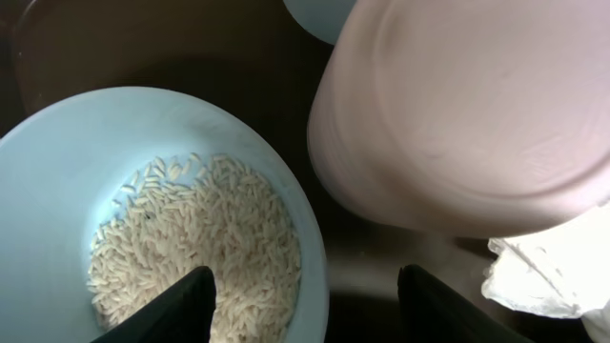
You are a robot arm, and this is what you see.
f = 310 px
[request] Is the spot at pixel x=66, y=115 more remote from the camera than the spot at pixel x=198, y=39?
[reply] no
[request] Distance of the spot at pixel x=226, y=286 from the lens?
[reply] approximately 12.3 cm
[request] Which is at less depth: the spot at pixel x=18, y=278 or the spot at pixel x=131, y=66?
[reply] the spot at pixel x=18, y=278
[request] From the camera, how far is the spot at pixel x=70, y=194?
[reply] approximately 11.9 cm
[request] Range to the spot at pixel x=228, y=65?
[reply] approximately 13.9 cm
